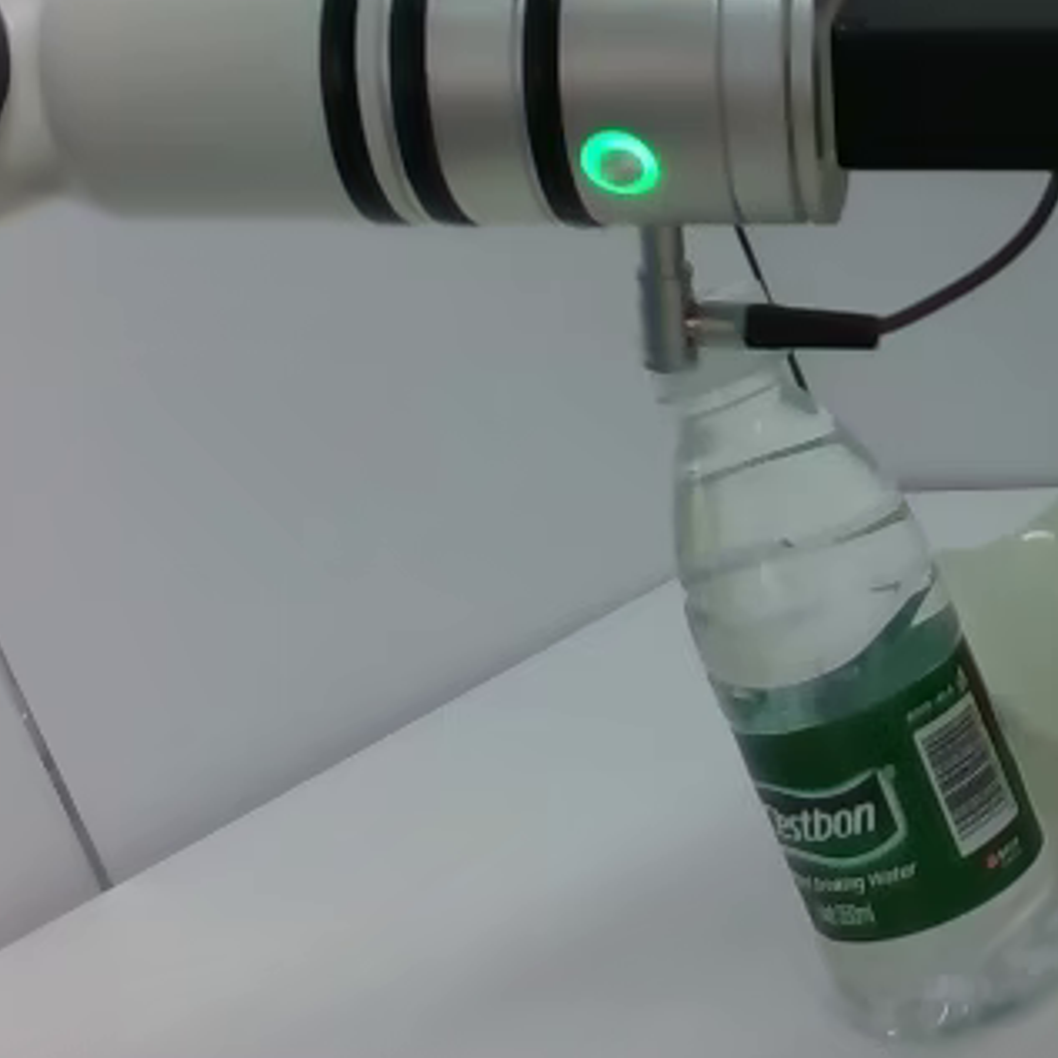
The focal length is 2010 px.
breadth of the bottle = 0.056 meters.
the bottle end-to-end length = 0.159 meters.
